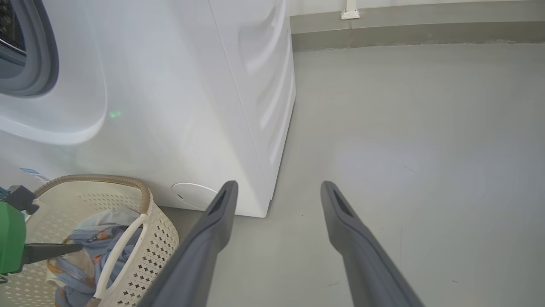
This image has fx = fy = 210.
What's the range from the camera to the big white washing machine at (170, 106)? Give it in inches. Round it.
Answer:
about 8 in
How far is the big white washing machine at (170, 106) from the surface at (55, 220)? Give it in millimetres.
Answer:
about 398 mm
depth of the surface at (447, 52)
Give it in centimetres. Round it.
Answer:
about 69 cm
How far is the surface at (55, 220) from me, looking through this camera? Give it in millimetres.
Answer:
about 384 mm
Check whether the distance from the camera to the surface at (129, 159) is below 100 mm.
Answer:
no
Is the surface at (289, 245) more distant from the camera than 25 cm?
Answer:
yes
